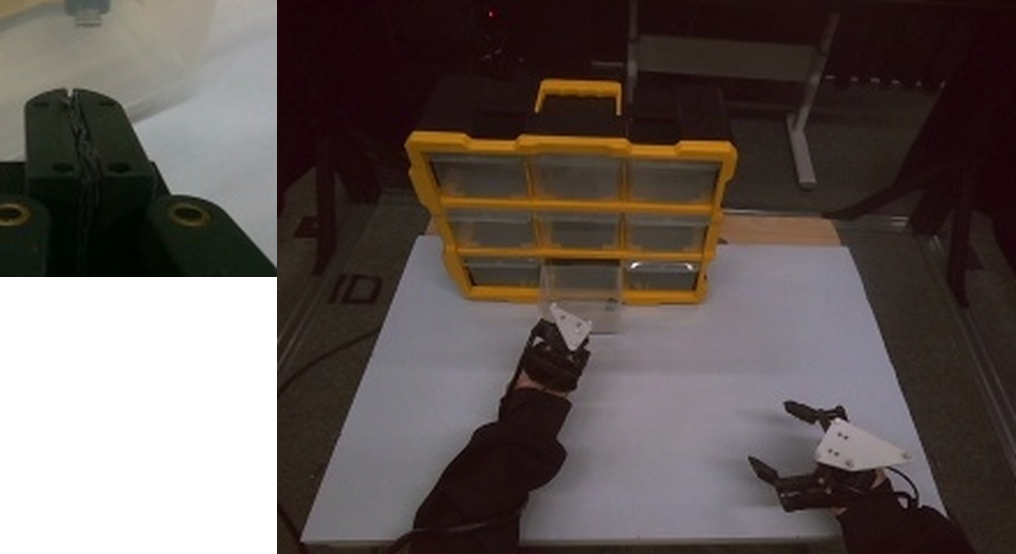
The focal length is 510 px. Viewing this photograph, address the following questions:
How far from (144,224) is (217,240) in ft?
0.035

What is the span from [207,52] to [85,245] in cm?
12.8

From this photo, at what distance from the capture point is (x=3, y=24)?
0.367ft

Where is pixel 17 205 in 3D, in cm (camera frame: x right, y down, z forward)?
(-1.8, 1.0, 7.4)

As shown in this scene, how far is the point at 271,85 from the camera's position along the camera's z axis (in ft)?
0.617

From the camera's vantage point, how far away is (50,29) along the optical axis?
12.2 cm

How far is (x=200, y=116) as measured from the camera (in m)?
0.179

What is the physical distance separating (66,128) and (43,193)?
1.9cm

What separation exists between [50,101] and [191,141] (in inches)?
2.71

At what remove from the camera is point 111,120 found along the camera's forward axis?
96 mm

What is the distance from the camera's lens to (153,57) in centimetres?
15.9

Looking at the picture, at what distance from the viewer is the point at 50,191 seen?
0.258ft

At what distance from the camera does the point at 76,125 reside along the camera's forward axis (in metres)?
0.096

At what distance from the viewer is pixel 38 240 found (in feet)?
0.221

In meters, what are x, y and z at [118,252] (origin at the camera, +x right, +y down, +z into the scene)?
(-0.004, 0.018, 0.083)

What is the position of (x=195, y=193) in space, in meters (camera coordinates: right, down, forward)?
(0.016, 0.017, 0.162)

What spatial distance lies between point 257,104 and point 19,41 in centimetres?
9.3
